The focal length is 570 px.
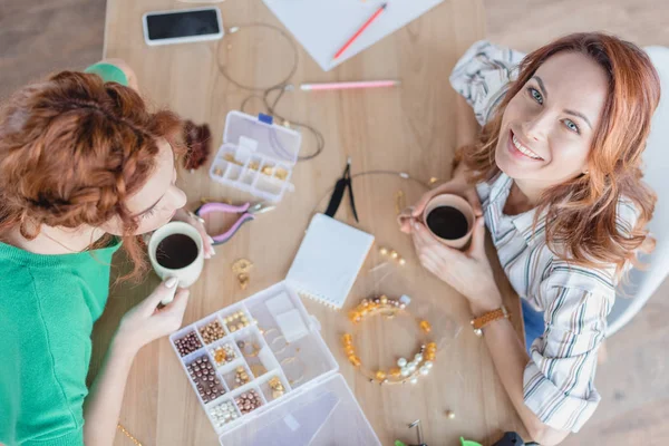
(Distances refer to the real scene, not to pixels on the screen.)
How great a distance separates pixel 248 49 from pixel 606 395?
1526 millimetres

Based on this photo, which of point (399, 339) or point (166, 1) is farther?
point (166, 1)

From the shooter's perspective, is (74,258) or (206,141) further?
(206,141)

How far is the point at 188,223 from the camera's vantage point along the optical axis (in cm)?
109

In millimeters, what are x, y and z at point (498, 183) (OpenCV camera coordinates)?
(347, -84, 1202)

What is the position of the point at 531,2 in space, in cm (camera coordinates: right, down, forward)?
(85, -95, 246)

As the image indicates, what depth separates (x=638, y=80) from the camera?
895 mm

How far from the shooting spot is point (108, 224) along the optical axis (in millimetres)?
875

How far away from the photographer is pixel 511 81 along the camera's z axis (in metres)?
1.17

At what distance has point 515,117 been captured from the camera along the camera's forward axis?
103 centimetres

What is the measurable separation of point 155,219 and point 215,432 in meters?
0.39

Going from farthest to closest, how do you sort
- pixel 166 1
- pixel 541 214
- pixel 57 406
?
pixel 166 1
pixel 541 214
pixel 57 406

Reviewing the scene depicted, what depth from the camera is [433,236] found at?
3.67 ft

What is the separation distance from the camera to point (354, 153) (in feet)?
4.12

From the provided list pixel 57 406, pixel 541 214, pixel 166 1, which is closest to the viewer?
pixel 57 406

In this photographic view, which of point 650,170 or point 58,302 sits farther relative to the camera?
point 650,170

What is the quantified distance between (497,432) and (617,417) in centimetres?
101

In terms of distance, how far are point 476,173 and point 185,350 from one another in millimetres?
698

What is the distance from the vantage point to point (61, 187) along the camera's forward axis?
750 mm

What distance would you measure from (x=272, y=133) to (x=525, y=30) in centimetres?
158

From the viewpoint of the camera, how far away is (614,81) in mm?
894

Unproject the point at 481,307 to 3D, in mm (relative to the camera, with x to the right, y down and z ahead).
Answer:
(287, 165, 1115)

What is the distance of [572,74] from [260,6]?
0.77m
